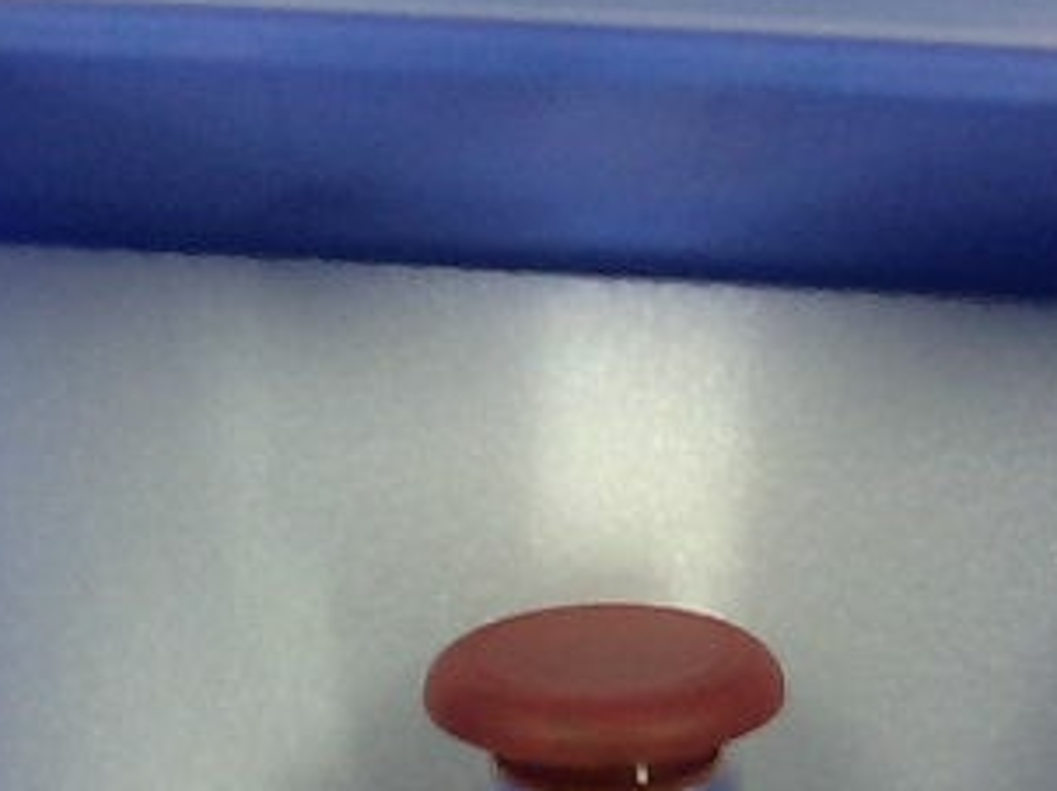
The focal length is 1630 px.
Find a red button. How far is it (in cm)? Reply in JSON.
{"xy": [600, 701], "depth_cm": 16.9}
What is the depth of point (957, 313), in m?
0.19
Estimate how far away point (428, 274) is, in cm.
18.9
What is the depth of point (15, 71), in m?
0.15
